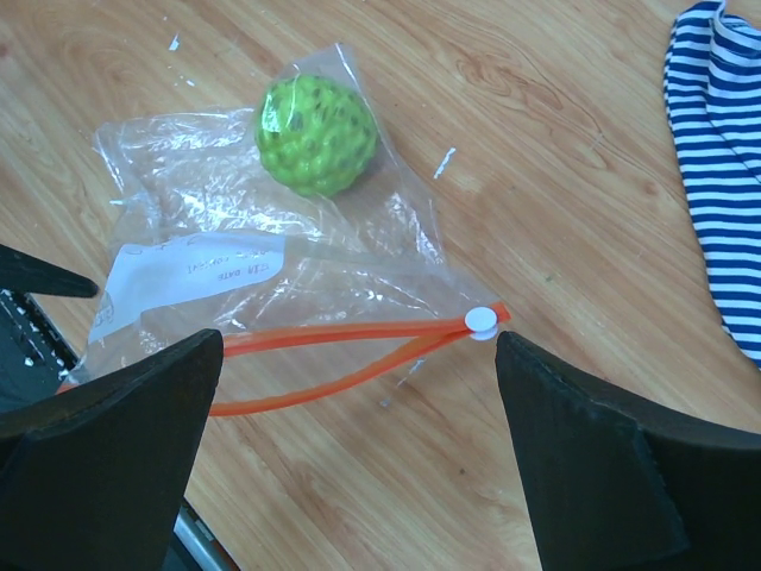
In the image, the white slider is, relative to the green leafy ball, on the right.
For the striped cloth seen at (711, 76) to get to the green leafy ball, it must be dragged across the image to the left.
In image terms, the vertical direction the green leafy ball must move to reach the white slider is down.
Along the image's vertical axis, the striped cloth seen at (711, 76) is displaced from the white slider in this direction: up.
